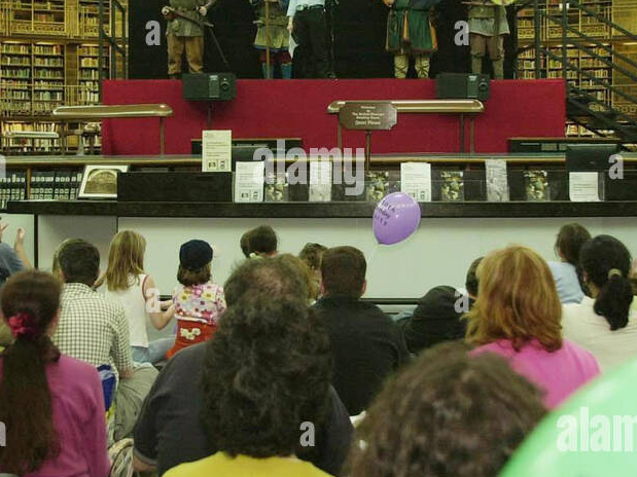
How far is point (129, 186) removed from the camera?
660 centimetres

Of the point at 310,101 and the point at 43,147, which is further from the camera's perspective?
the point at 43,147

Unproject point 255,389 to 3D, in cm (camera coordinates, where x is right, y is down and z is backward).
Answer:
(-10, 24, -172)

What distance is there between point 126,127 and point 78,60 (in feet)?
18.1

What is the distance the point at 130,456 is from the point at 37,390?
1031 millimetres

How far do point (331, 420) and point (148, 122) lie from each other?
814 cm

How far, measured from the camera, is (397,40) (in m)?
10.5

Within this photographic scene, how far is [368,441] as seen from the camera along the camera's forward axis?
1079 millimetres

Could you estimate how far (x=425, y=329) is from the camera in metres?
3.76

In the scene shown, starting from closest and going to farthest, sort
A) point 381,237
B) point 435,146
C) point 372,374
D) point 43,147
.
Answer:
1. point 372,374
2. point 381,237
3. point 435,146
4. point 43,147

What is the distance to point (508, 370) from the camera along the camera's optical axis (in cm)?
111

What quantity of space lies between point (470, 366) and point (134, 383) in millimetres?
2908

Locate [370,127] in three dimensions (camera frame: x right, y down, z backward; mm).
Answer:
(350, -739, -7083)

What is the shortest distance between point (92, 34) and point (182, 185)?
9.11 meters

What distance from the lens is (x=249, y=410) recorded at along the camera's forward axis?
65.7 inches

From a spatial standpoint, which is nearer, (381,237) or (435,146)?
(381,237)

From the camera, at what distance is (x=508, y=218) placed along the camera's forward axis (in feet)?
21.1

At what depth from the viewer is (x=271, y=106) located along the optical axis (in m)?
10.0

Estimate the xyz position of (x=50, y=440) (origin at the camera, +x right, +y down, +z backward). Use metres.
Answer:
(-0.65, 0.49, -2.57)

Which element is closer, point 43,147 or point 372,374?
point 372,374

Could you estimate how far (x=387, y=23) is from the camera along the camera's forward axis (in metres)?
10.8

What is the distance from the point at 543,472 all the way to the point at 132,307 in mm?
3612

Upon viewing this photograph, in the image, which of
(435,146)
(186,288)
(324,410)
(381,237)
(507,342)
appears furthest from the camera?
(435,146)
